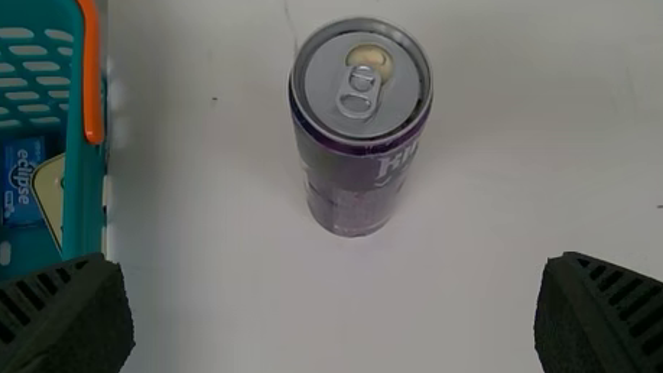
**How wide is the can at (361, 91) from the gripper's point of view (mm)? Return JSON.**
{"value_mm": 50}

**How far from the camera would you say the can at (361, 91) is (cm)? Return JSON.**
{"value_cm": 22.0}

